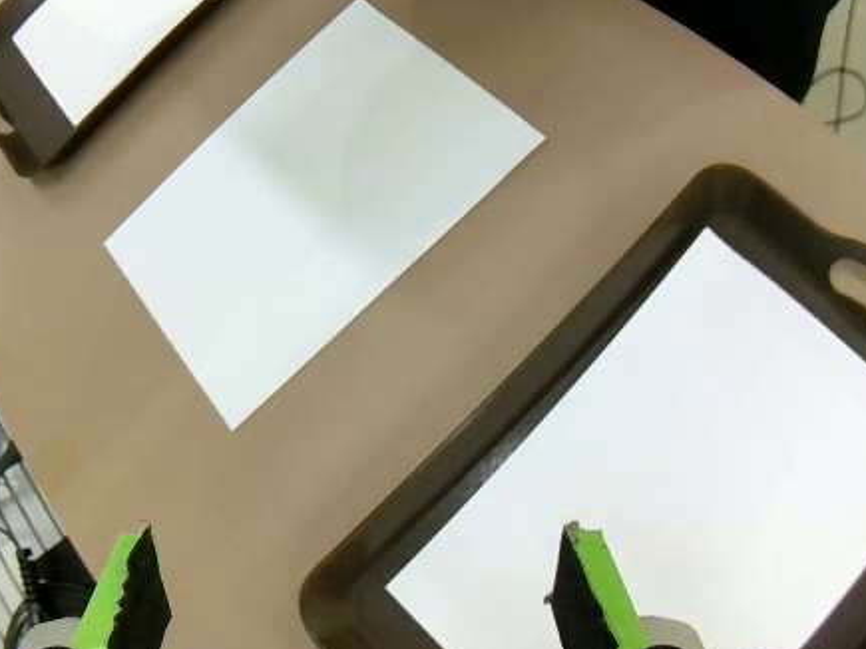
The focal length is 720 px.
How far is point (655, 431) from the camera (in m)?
0.394
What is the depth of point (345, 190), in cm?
50.8
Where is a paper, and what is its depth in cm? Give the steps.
Position in the image: (363, 152)
Edges: (165, 335), (452, 67)
Apparent span = √((452 − 165)² + (335 − 67)²) = 393 px
True span ≈ 29.4 cm
Depth = focal length × true span / apparent span = 720 × 29.4 / 393 = 53.9 cm
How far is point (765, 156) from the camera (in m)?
0.414
